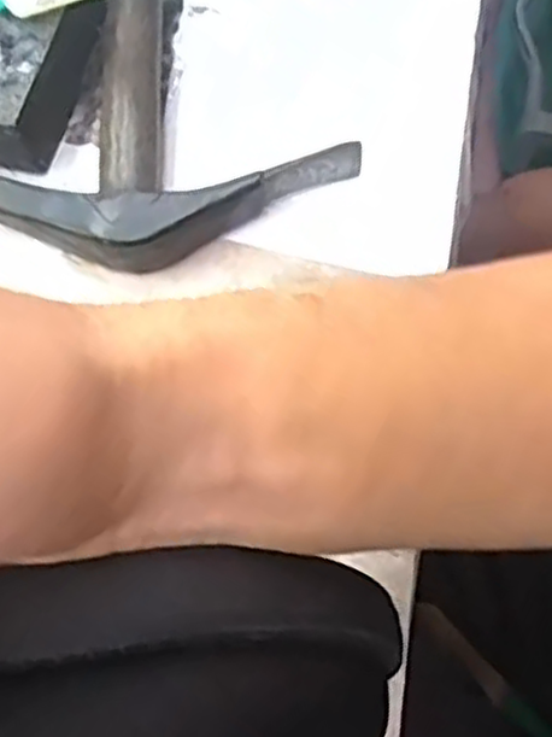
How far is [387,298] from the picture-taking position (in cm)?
20.7

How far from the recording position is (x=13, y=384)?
5.42 inches

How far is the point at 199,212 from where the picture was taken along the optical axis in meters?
0.34

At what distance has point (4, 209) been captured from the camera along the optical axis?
1.125ft

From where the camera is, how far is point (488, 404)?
207 mm

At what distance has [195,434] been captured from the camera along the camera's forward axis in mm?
174

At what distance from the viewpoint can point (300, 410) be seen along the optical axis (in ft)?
0.61
